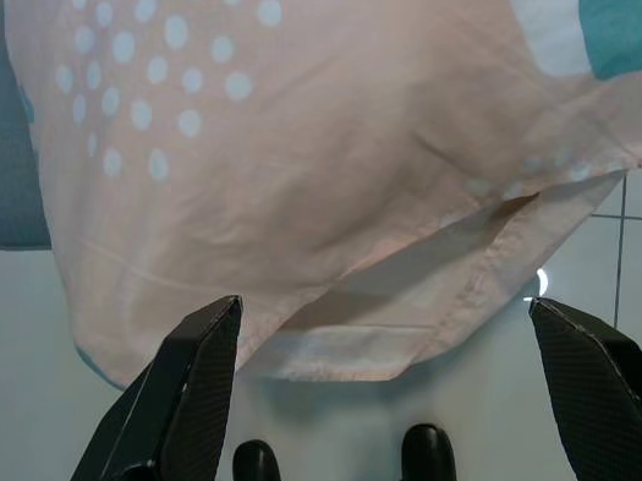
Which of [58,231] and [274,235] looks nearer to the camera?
[274,235]

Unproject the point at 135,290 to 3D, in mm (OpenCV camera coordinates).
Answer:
(-98, 27, 267)

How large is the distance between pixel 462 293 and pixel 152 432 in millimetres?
326

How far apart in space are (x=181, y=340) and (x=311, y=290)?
0.21 metres

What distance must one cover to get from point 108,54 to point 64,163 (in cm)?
6.9

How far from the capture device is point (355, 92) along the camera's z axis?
0.26m

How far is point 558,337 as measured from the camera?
101 millimetres

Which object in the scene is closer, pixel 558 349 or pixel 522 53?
pixel 558 349

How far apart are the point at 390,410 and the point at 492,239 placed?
44.9 centimetres

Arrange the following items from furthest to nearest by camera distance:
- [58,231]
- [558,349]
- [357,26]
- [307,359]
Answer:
[307,359]
[58,231]
[357,26]
[558,349]

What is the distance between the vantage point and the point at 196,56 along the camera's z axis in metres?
0.27

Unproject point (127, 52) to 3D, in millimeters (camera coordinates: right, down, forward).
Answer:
(-104, -101, 278)

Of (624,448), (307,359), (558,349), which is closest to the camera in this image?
(624,448)

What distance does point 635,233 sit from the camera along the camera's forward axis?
0.65 m

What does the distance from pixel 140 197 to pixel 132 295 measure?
5.2cm

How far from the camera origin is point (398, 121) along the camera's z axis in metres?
0.26

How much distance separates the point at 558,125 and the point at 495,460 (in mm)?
552

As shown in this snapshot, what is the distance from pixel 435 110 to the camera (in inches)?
10.31

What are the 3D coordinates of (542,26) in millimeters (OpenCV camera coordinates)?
(116, -112, 258)

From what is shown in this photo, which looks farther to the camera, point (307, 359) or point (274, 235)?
point (307, 359)

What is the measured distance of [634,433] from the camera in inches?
2.84

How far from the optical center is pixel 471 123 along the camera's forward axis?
0.27 meters

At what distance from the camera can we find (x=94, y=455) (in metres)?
0.07
